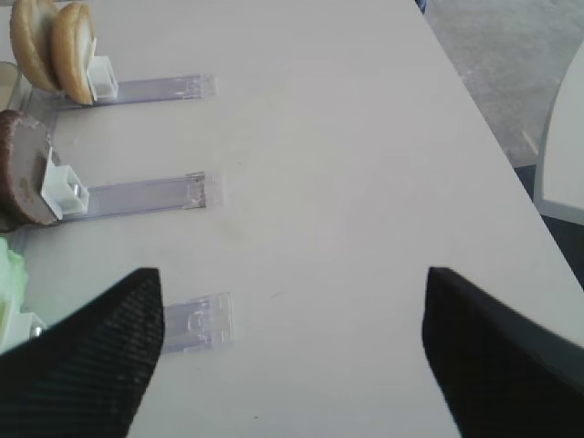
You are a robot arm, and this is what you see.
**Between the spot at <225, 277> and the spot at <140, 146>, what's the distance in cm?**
17.3

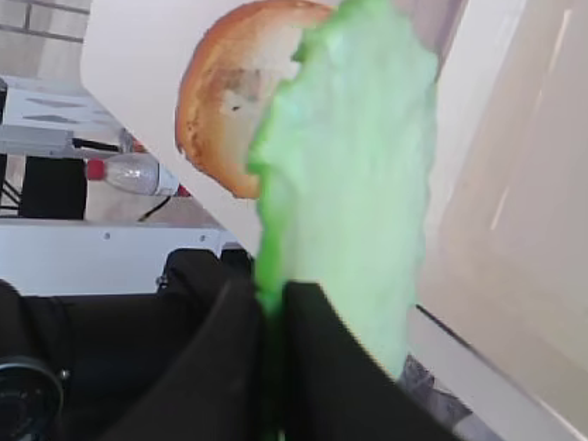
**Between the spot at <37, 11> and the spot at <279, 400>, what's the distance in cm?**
329.4

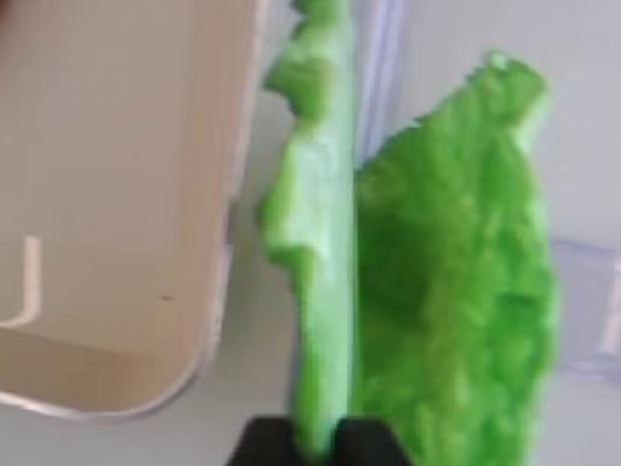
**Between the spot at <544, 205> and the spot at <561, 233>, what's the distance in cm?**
0.8

